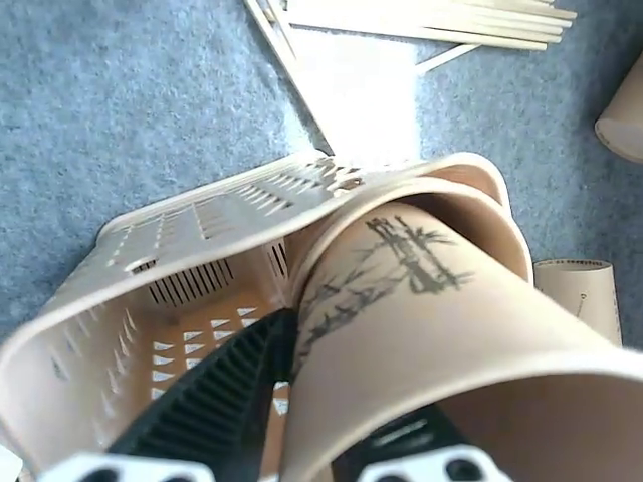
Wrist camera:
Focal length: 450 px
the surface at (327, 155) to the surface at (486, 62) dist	12.9 cm.
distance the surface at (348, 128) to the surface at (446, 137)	7.3 cm.
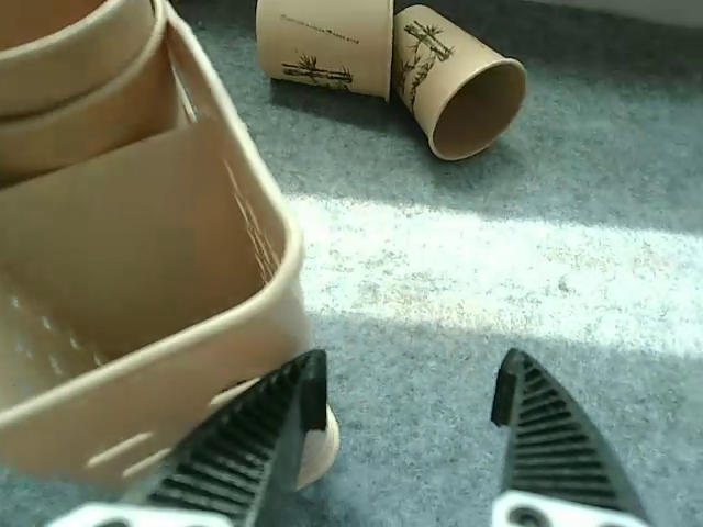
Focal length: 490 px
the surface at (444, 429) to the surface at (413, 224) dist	12.0 cm.
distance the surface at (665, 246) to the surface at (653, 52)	18.8 cm.
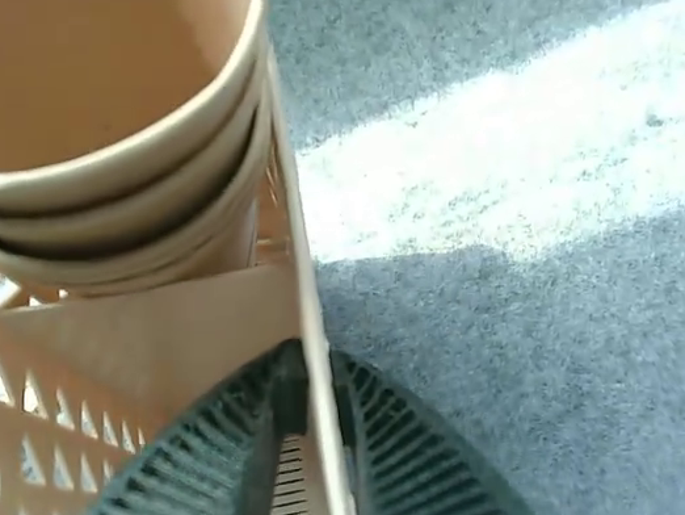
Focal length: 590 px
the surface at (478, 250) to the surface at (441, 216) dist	2.2 cm.
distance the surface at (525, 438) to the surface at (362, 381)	15.7 cm.
